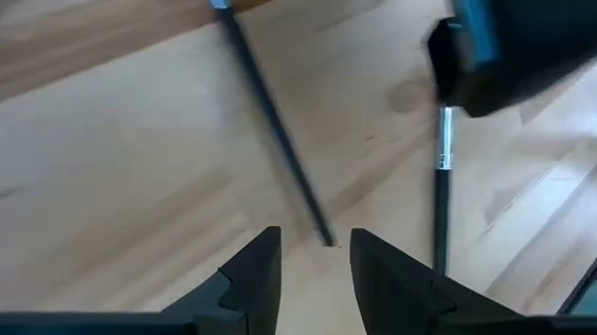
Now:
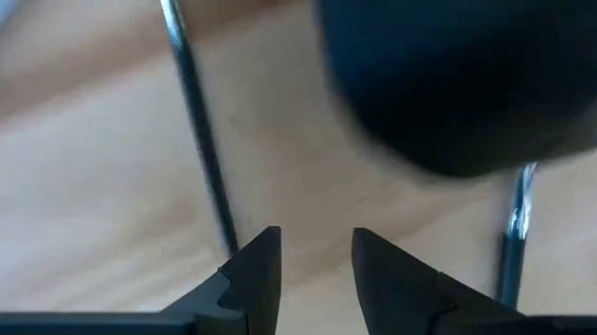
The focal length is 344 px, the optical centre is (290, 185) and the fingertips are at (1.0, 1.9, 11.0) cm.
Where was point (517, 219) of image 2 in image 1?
[443, 151]
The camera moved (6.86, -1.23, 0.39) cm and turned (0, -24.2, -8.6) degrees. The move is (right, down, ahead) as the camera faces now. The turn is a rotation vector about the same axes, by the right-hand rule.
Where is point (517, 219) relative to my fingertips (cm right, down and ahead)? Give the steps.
Same point in image 1: (443, 151)
Lens distortion: small
Without the rotation = (443, 151) rotated by (0, 24.2, 8.6) degrees = (679, 184)
Disparity in x = 679 - 517 = 162 px
Pixels from centre = 679 - 290 = 389 px
Depth = (focal length × move right - pixels from centre × move ahead) / disparity = (344 × 6.86 - 389 × 0.39) / 162 = (2359.84 - 151.71) / 162 = 2208.13 / 162 = 13.6 cm
Right of the camera = (x - centre x) × depth / focal length = (517 - 290) × 13.6 / 344 = 9.0 cm
Down from the camera = (y - centre y) × depth / focal length = (219 - 185) × 13.6 / 344 = 1.3 cm
From the fingertips = (right, down, depth) - fingertips = (9.0, 1.3, 13.6) - (1.0, 1.9, 11.0) = (8.0, -0.6, 2.6) cm
Between the fingers? no
